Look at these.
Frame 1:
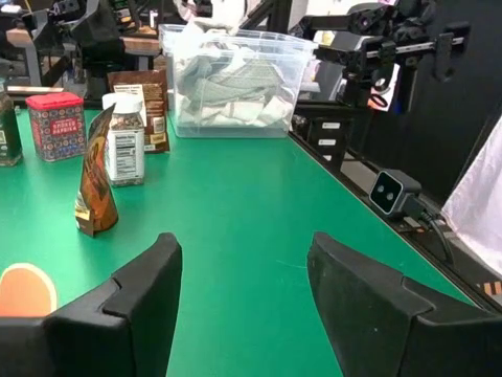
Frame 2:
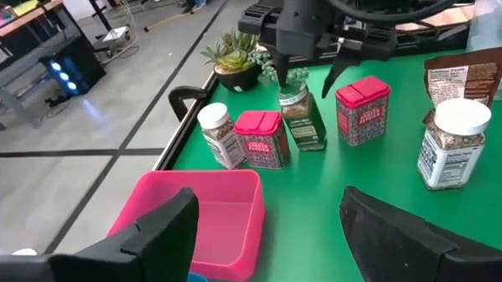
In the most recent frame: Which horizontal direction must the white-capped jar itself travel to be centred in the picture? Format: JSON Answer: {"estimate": "left"}
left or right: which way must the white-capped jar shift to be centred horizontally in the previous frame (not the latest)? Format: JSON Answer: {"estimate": "right"}
